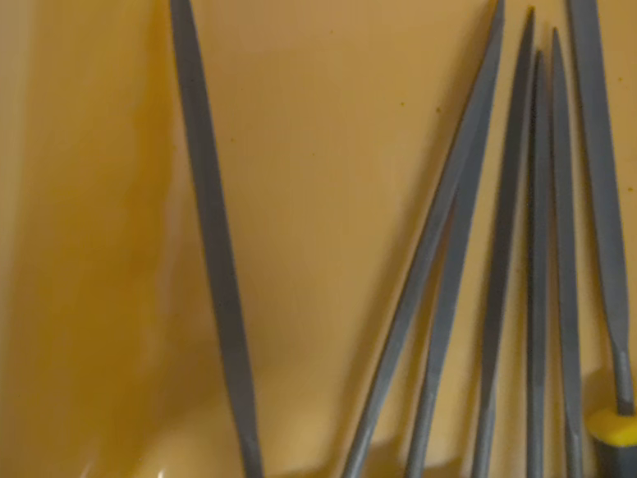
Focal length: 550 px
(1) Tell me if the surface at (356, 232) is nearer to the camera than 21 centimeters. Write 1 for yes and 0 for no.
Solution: 1
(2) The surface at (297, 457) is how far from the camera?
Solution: Estimated at 12.8 centimeters.
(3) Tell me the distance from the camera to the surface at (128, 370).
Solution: It's roughly 11.2 centimeters from the lens.
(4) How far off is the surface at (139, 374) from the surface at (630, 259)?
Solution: Roughly 12.0 centimeters.
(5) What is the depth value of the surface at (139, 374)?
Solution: It's 11.6 centimeters away.
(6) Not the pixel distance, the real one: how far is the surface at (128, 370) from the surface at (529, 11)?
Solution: Approximately 11.9 centimeters.
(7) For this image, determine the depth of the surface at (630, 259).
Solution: Approximately 14.1 centimeters.
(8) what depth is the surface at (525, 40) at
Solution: Somewhere near 13.1 centimeters.
